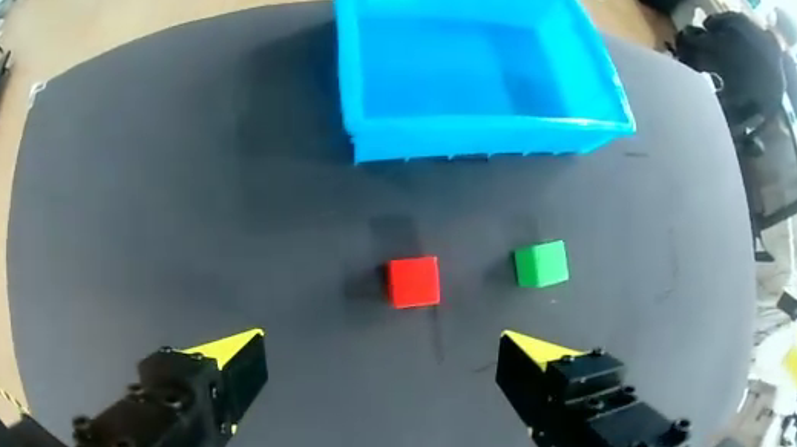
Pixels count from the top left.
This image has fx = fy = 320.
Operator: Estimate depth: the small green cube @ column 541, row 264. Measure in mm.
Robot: 207 millimeters
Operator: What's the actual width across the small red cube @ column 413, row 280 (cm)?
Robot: 3.3 centimeters
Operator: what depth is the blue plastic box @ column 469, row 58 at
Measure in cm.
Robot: 26.2 centimeters
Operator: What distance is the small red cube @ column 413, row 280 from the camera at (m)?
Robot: 0.198 meters
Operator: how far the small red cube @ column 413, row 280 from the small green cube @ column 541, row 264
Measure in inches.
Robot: 3.7 inches
